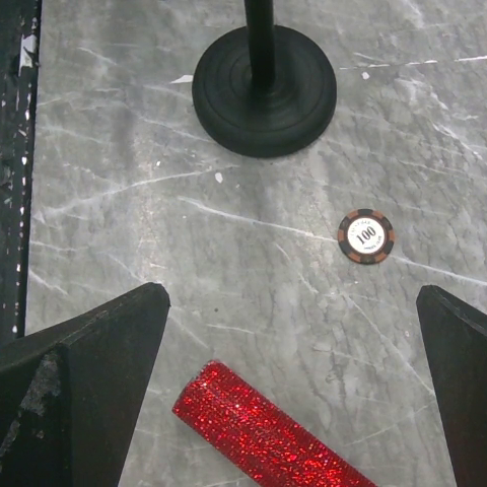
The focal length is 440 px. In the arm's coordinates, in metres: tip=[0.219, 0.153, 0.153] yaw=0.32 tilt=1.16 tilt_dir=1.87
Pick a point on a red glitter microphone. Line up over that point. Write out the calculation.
Red glitter microphone: pixel (274, 450)
Where the gripper would land: (287, 334)
Offset right in the picture ≈ -0.007 m
Offset up in the picture ≈ -0.066 m
Picture right, in the arm's axes = (cos(yaw), sin(yaw)) = (cos(0.32), sin(0.32)) = (0.949, 0.315)
Picture up, in the arm's axes = (-sin(yaw), cos(yaw)) = (-0.315, 0.949)
Move = offset right × picture right + offset up × picture up = -0.007 × (0.949, 0.315) + (-0.066) × (-0.315, 0.949) = (0.014, -0.065) m
Target = tip + move = (0.219, 0.153) + (0.014, -0.065) = (0.233, 0.088) m
Length of the move = √(0.014² + (-0.065)²) = 0.066 m
Lined up to begin with (within 0.02 m)? 0.066 ≥ 0.02, so no
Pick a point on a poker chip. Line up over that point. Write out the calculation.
Poker chip: pixel (364, 235)
Where the gripper would land: (287, 334)
Offset right in the picture ≈ 0.053 m
Offset up in the picture ≈ 0.068 m
Picture right, in the arm's axes = (cos(yaw), sin(yaw)) = (cos(0.32), sin(0.32)) = (0.949, 0.315)
Picture up, in the arm's axes = (-sin(yaw), cos(yaw)) = (-0.315, 0.949)
Move = offset right × picture right + offset up × picture up = 0.053 × (0.949, 0.315) + 0.068 × (-0.315, 0.949) = (0.029, 0.081) m
Target = tip + move = (0.219, 0.153) + (0.029, 0.081) = (0.248, 0.234) m
Length of the move = √(0.029² + 0.081²) = 0.086 m
Lined up to begin with (within 0.02 m)? 0.086 ≥ 0.02, so no
